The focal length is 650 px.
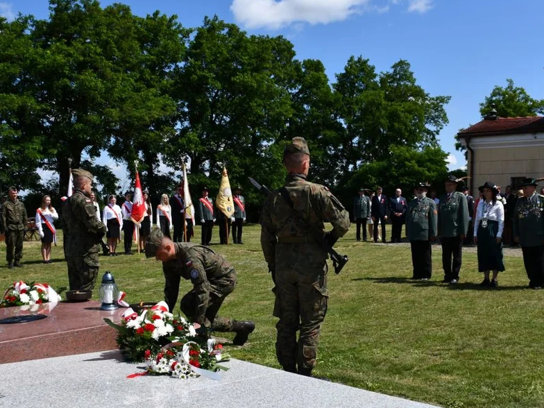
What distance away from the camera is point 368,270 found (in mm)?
14317

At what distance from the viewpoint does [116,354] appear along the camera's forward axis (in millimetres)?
5849

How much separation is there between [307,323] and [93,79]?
106 ft

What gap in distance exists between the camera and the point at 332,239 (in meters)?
5.69

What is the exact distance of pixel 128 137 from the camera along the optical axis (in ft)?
127

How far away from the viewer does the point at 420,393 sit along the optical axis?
17.5ft

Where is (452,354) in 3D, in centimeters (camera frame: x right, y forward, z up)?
(187, 664, -156)

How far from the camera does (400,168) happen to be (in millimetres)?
49193

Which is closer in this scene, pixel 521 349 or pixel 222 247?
pixel 521 349

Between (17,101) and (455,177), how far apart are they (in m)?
26.8

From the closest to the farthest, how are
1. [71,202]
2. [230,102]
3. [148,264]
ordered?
[71,202] < [148,264] < [230,102]

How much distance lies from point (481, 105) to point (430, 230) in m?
48.3

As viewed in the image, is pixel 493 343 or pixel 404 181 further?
pixel 404 181

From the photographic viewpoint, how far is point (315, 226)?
5.64 m

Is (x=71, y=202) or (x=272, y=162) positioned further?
(x=272, y=162)

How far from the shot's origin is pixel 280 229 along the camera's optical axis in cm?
571

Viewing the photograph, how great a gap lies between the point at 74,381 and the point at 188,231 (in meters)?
18.5

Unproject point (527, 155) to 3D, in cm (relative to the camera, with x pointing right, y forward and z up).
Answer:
(935, 2340, 179)

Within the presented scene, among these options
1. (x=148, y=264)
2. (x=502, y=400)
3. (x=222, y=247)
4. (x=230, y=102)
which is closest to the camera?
(x=502, y=400)

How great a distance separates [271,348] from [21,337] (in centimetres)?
260

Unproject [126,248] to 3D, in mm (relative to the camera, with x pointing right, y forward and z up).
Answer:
(-4484, 20293, -1363)

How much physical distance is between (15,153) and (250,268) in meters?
22.7

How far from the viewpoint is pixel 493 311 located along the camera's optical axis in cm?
894
